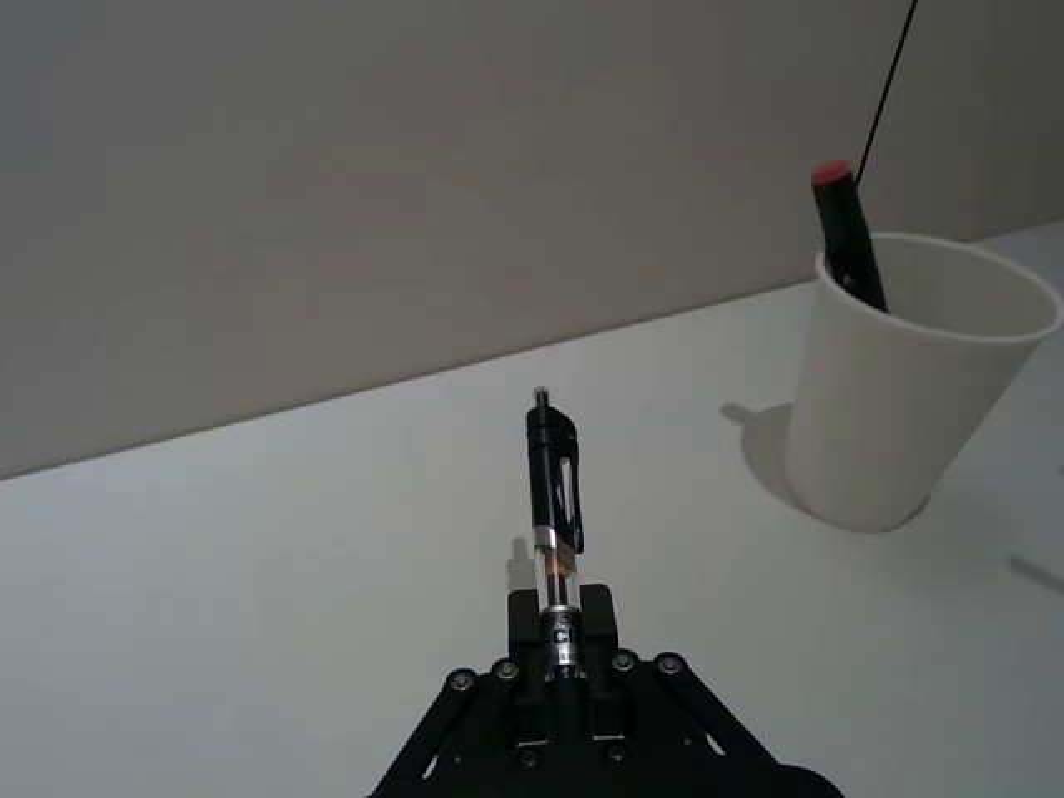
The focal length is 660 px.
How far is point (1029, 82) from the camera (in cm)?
48.2
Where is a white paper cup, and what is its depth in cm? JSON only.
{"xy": [900, 386], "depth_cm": 24.6}
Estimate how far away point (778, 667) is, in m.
0.244
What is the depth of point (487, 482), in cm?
31.7
